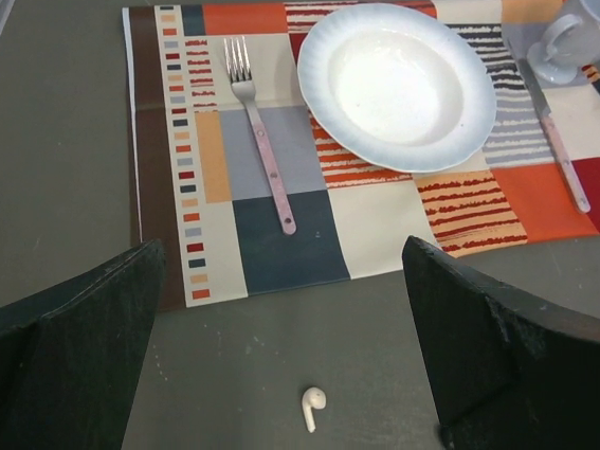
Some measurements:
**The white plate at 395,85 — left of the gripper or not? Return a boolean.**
False

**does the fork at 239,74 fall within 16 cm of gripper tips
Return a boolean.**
False

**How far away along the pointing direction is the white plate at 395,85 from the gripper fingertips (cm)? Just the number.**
30.1

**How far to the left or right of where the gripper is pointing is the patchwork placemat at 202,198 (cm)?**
left 7.3

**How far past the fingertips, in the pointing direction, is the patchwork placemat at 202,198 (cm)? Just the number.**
16.1

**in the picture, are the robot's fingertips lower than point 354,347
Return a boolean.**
False

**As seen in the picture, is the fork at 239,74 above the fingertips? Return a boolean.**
True

